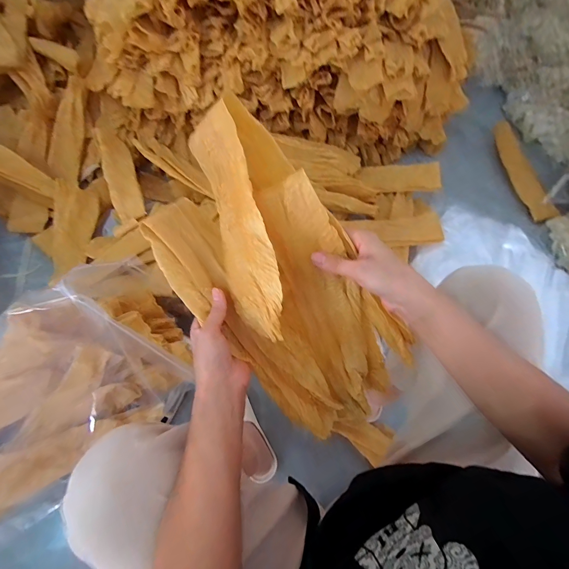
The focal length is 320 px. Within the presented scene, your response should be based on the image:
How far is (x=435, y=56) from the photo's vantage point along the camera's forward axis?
840 mm

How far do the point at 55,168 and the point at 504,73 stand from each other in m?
1.51

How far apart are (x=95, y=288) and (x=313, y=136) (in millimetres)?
668

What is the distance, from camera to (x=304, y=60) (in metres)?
0.72

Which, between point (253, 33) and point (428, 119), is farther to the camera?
point (428, 119)

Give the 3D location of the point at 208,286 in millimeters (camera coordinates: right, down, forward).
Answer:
(-90, 3, 377)

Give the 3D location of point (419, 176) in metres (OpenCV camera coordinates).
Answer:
(0.390, -0.311, 0.914)

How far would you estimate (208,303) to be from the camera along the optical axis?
376mm

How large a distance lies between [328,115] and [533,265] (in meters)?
0.69

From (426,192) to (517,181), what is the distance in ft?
1.09

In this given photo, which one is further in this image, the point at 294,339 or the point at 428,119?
the point at 428,119

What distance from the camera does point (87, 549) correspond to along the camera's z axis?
0.924ft

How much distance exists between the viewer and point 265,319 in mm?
344

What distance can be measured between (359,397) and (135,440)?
0.897 feet

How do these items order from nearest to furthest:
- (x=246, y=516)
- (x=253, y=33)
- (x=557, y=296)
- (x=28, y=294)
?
(x=246, y=516) → (x=28, y=294) → (x=253, y=33) → (x=557, y=296)

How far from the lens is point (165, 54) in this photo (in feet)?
2.44

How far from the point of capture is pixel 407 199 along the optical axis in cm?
93.8

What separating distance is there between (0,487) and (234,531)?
43.6 centimetres

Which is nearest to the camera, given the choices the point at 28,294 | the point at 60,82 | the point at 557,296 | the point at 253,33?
the point at 28,294

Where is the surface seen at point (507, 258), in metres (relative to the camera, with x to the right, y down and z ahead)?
(0.605, -0.070, 0.862)

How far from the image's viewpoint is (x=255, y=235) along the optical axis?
0.32 metres

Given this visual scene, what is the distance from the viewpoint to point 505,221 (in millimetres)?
999

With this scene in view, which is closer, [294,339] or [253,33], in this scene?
[294,339]
